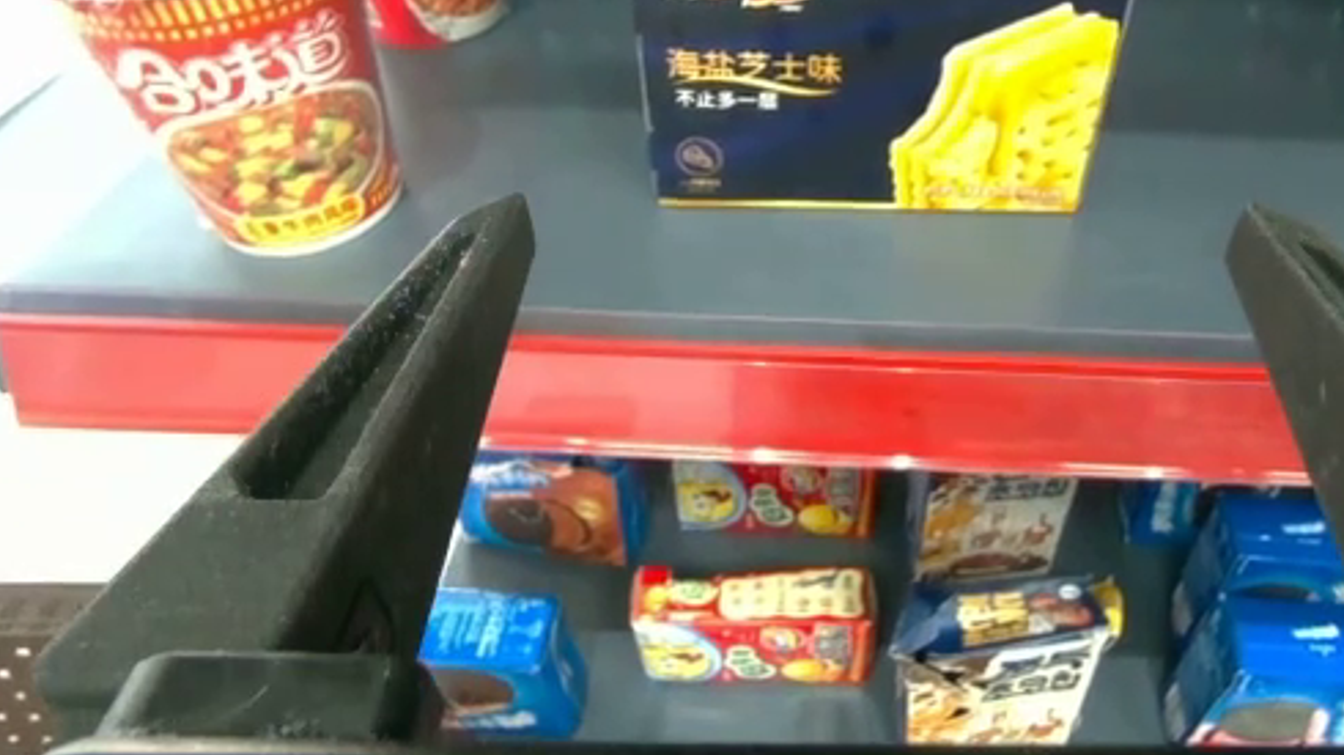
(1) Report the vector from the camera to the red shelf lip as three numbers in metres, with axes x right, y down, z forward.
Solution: (0.047, 0.041, 0.291)
